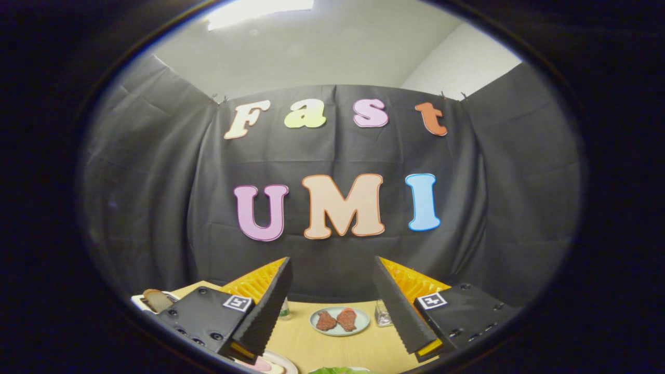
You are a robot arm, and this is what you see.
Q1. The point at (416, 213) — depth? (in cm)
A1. About 72.2cm.

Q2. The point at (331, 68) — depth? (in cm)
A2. About 130.7cm.

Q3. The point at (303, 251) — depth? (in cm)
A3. About 70.6cm.

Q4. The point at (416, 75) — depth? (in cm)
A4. About 123.4cm.

